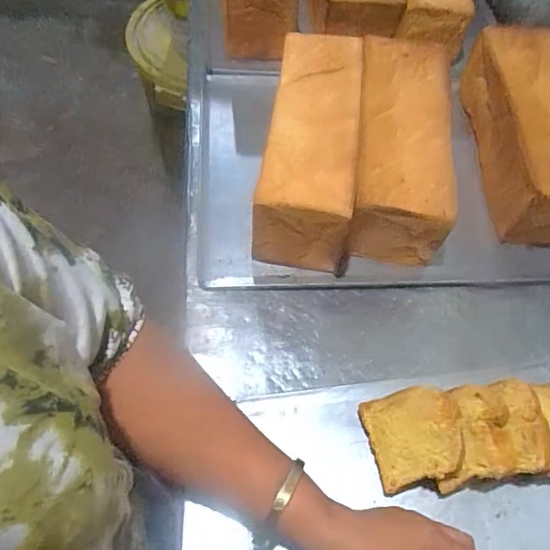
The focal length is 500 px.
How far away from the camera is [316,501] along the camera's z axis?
35.9 cm

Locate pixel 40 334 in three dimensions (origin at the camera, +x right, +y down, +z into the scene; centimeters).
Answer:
(-11.2, 2.9, 23.9)

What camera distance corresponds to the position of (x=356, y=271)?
0.542m

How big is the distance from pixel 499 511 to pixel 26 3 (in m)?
2.443

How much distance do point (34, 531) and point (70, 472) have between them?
2.6 centimetres

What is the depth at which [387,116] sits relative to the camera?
557mm

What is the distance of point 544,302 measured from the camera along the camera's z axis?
54.4cm

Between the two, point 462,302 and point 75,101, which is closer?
point 462,302

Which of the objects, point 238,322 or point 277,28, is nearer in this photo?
point 238,322

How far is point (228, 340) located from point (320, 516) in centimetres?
19.7

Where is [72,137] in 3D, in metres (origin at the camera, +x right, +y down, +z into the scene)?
(-0.817, -0.557, 2.016)

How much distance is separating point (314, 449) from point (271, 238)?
0.207m

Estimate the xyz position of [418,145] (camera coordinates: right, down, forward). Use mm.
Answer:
(154, -139, 538)

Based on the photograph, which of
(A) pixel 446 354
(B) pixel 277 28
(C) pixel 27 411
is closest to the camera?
(C) pixel 27 411

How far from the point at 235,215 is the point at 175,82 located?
0.726 m

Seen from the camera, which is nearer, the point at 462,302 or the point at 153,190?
the point at 462,302

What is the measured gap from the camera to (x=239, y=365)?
486 mm

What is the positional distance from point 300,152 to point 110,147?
1693 mm

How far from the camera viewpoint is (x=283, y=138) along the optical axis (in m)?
0.520

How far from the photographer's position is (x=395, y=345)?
504 millimetres

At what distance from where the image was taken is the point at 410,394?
0.430m

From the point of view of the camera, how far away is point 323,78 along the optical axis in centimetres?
56.3

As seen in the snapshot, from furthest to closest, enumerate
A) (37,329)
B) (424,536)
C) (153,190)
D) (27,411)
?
1. (153,190)
2. (424,536)
3. (37,329)
4. (27,411)
